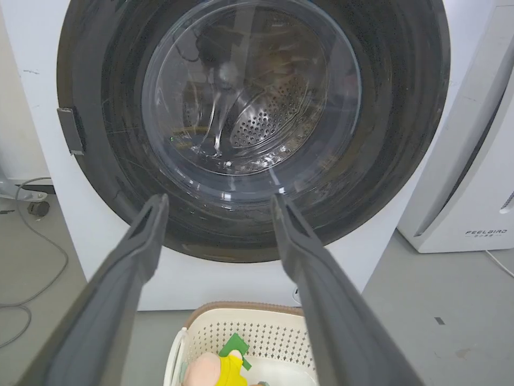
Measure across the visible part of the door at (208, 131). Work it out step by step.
True size ≈ 48.8 cm
Opposite edges: (63, 131), (435, 131)
Size in the image = 435 - 63 = 372 px
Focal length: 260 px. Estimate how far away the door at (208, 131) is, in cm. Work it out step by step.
Depth = focal length * true size / size in the image = 260 * 48.8 / 372 = 34.1 cm
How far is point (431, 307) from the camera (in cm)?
65.0
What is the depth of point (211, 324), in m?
0.484
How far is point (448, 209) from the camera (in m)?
0.699
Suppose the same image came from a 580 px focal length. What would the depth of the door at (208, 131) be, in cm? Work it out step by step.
Depth = focal length * true size / size in the image = 580 * 48.8 / 372 = 76.1 cm
